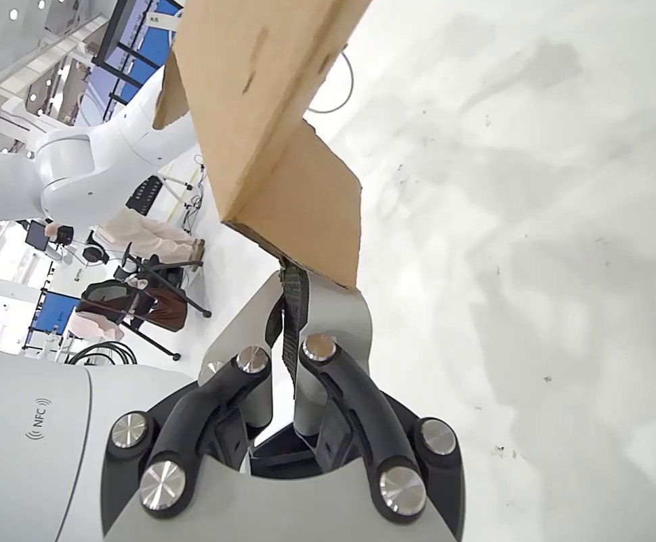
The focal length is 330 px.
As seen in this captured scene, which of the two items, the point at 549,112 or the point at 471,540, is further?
the point at 549,112

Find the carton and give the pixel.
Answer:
[265, 70]

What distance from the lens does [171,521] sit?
0.054 m

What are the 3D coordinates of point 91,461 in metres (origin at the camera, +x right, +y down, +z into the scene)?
(-0.210, 0.170, 0.265)

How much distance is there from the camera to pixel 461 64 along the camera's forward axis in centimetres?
35.8

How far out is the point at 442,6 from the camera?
408 mm

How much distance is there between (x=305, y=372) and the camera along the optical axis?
0.300 feet

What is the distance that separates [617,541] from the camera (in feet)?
0.543

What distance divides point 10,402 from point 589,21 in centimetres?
58.1

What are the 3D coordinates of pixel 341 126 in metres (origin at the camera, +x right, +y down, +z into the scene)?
(0.015, -0.215, 0.502)

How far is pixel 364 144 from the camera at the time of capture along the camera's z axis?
1.454 ft

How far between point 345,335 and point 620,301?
194 millimetres

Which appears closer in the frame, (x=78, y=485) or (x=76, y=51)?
(x=78, y=485)

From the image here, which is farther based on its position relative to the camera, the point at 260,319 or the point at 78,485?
the point at 78,485

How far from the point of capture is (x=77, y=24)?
417.3 cm

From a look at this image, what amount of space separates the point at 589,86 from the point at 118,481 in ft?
1.166

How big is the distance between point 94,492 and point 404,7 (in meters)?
0.685

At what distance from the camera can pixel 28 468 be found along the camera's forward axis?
23.2 cm
